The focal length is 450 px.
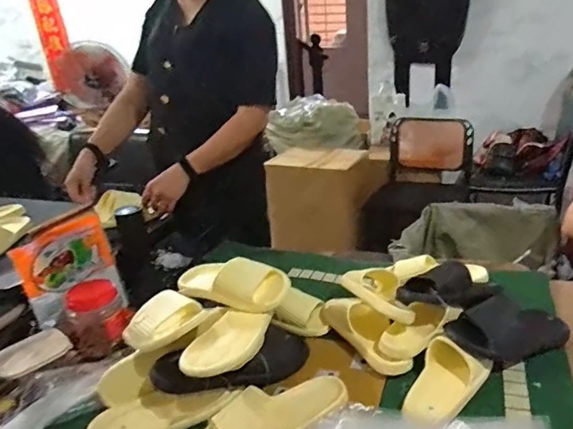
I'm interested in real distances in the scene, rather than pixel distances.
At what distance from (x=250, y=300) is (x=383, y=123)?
1816 mm

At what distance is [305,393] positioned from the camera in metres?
0.728

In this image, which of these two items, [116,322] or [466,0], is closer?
[116,322]

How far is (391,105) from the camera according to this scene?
2.367 m

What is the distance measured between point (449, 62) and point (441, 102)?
200 mm

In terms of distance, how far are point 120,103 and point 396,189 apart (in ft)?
4.548

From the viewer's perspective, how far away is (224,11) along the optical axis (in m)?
1.242

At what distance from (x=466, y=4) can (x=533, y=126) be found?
68.2cm

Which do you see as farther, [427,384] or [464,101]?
[464,101]

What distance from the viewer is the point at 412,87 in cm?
232.2

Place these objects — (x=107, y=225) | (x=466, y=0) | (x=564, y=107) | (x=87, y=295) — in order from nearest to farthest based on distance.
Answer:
(x=87, y=295) → (x=107, y=225) → (x=564, y=107) → (x=466, y=0)

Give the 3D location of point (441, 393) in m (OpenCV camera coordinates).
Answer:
(0.250, 0.290, 0.688)

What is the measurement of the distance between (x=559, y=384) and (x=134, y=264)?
3.339 ft

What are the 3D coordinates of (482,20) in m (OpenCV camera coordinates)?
(0.951, -0.941, 2.092)

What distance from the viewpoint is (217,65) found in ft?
4.428

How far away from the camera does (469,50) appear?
2167mm

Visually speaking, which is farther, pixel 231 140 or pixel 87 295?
pixel 231 140

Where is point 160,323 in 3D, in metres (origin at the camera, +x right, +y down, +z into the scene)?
(-0.201, 0.182, 0.791)

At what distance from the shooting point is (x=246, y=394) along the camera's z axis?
0.727 meters

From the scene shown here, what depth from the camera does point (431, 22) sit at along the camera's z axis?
7.197 ft

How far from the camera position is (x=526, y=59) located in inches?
80.79

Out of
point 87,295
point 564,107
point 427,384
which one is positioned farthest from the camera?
point 564,107

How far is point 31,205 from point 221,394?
0.956 m
